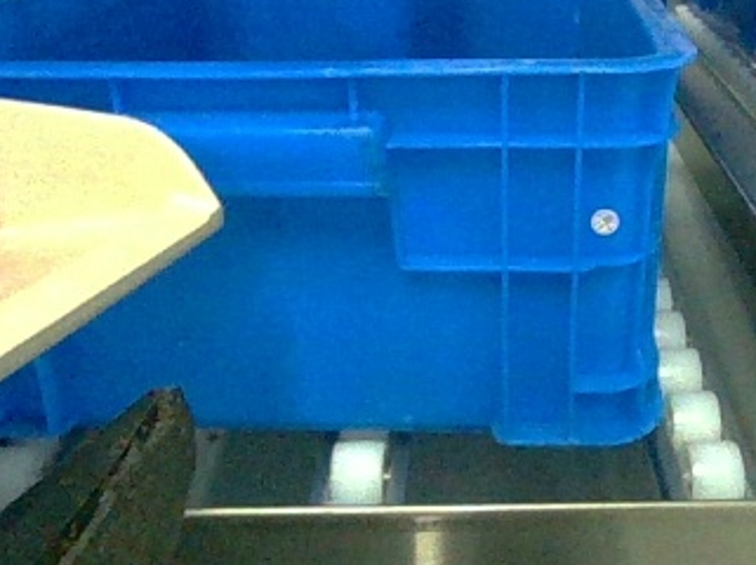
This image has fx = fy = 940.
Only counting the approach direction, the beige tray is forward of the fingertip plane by 7 inches.
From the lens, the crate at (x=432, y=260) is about 14 inches away.
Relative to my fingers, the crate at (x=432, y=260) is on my left.
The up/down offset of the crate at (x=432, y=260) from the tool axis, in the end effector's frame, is 5 inches down.
